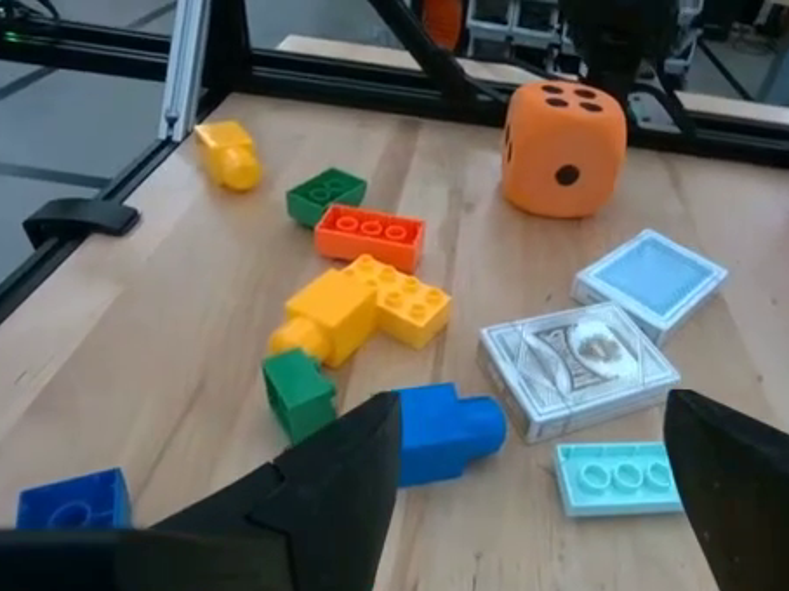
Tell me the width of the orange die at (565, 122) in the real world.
I'd put it at 8.8 cm.
